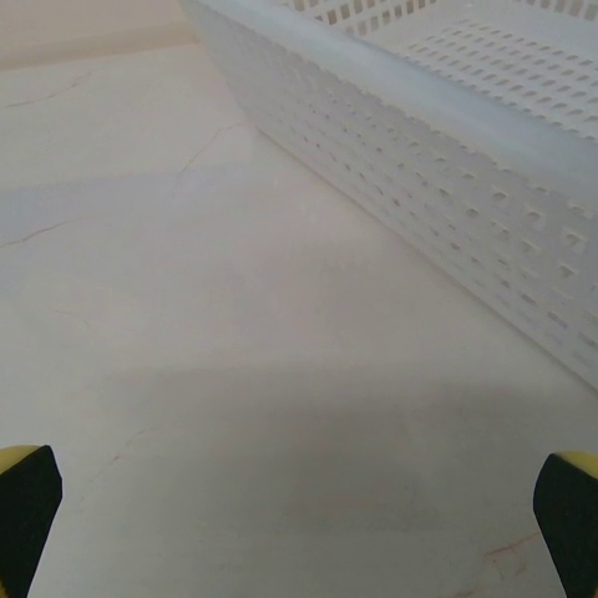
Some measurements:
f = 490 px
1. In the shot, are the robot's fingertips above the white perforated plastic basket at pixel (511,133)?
No.
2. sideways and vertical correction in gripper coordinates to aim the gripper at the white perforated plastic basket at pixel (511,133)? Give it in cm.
It's 4.5 cm to the right and 5.7 cm up in the gripper's frame.
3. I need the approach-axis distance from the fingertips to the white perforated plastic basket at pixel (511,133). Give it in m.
0.039 m along the approach axis.
